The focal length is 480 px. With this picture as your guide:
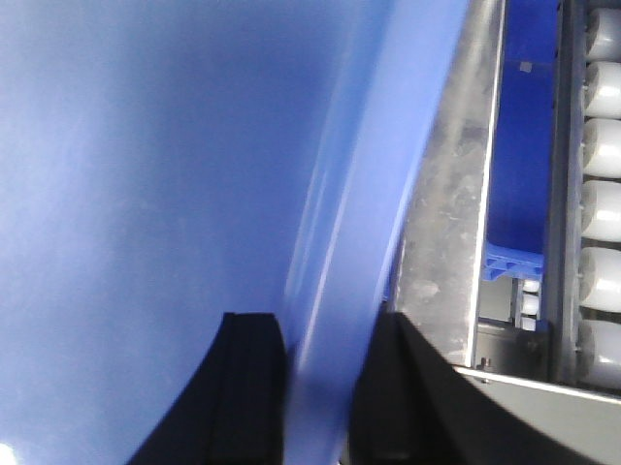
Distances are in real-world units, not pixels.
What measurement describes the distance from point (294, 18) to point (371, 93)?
0.082m

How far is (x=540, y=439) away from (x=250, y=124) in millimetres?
124

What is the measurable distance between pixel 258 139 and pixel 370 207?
3.08 inches

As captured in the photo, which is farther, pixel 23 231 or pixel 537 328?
pixel 537 328

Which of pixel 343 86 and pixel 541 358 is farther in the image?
pixel 541 358

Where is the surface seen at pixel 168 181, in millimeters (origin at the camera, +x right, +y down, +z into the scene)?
(-46, -11, 158)

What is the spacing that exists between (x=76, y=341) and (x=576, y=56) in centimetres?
28.2

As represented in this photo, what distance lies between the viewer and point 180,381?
167mm

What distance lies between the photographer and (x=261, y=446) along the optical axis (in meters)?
0.068

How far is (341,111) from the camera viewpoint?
16.5 cm

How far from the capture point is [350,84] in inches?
6.39

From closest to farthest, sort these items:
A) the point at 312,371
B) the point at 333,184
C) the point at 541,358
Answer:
the point at 312,371 → the point at 333,184 → the point at 541,358

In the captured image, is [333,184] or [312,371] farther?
[333,184]

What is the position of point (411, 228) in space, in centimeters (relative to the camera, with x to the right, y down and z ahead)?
(4.8, 0.6, 22.0)

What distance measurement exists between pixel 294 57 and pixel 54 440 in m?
0.155

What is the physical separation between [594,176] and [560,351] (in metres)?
0.090

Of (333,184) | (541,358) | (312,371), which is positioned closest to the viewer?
(312,371)

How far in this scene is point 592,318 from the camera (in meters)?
0.228

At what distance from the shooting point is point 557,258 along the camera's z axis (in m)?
0.245

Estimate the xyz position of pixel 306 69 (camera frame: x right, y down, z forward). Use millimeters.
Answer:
(-1, -51, 167)

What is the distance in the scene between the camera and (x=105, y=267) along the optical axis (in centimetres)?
16.1

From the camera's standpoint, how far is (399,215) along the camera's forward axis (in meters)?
0.093

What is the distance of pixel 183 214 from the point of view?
159 millimetres
